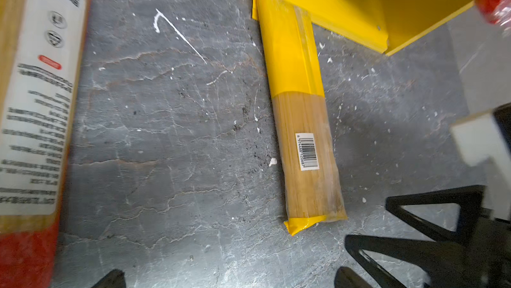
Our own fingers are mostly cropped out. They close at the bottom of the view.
the red-ended bag at 7,129 depth value = 13 cm
the red-ended bag at 7,129 lateral position vs fingertips = 13 cm to the left
wrist image vertical delta from the gripper's centerline to the red-ended bag at 7,129 = 5 cm up
